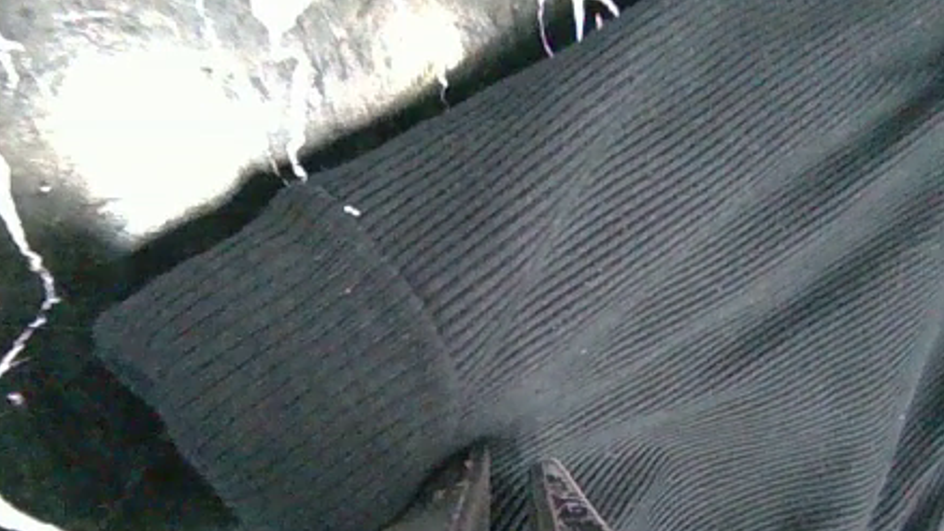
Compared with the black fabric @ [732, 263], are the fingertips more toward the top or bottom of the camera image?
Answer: bottom
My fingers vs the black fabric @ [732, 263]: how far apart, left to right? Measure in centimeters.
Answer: 4.5 centimeters right
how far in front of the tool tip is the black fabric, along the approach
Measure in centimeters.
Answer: 4.2 centimeters
